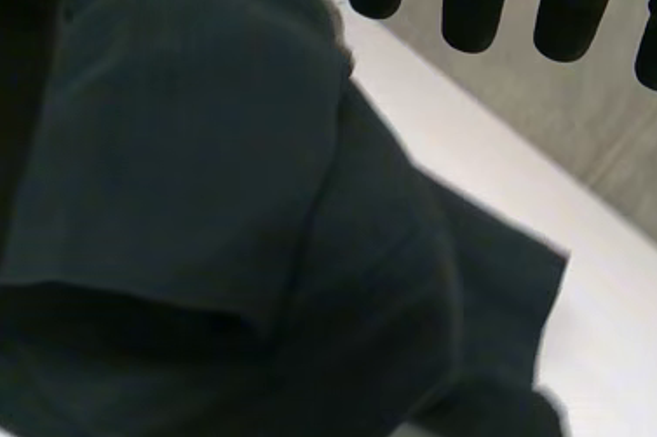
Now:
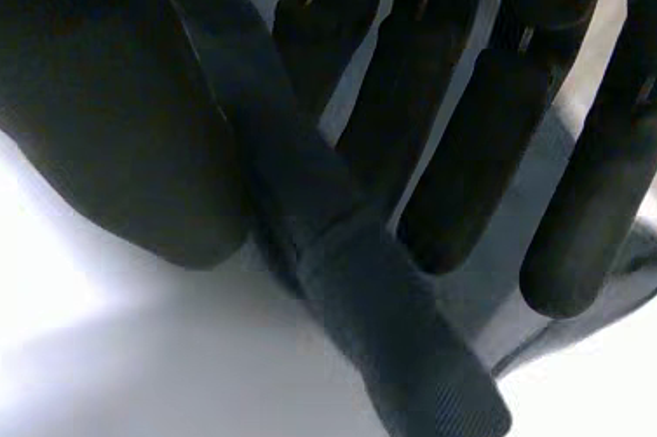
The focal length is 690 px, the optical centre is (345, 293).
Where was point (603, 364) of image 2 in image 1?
out of view
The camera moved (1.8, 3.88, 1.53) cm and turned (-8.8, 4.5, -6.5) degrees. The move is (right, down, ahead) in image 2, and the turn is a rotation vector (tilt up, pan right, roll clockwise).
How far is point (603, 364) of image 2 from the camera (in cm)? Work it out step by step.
In image 1: out of view, so can't triangulate
Depth by eye: about 34.1 cm
